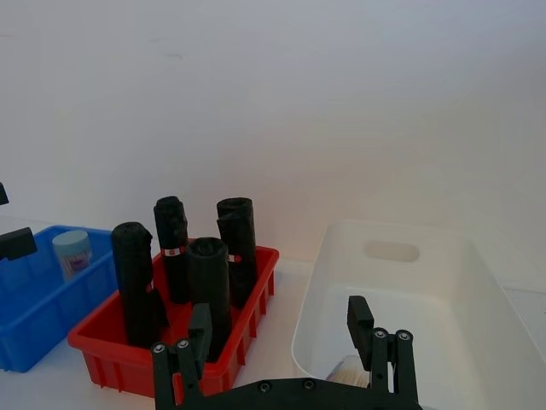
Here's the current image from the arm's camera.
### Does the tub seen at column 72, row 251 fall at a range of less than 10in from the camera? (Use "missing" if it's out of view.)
nope

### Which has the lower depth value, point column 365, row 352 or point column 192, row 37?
point column 365, row 352

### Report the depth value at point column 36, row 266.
22.0in

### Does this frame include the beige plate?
nope

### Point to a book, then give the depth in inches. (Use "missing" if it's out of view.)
missing

